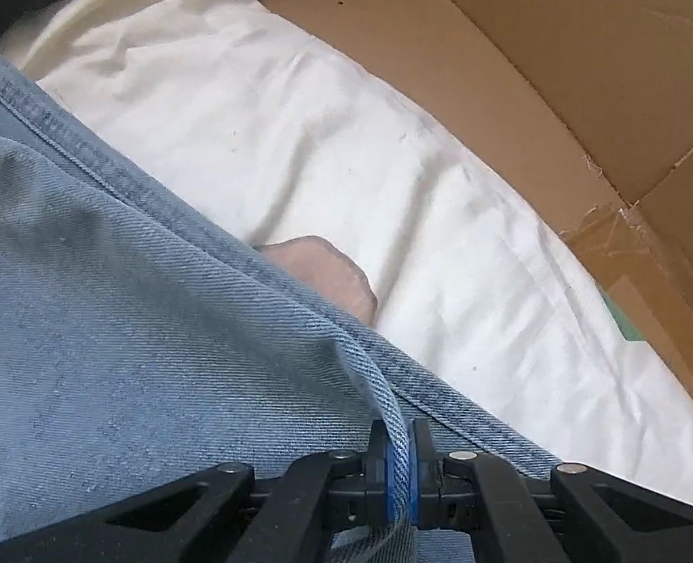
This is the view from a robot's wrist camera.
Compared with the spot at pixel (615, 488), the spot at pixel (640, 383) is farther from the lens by 14.7 centimeters.
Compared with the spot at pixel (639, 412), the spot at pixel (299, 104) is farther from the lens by 3.9 centimeters.
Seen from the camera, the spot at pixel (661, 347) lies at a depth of 25.2 centimeters.
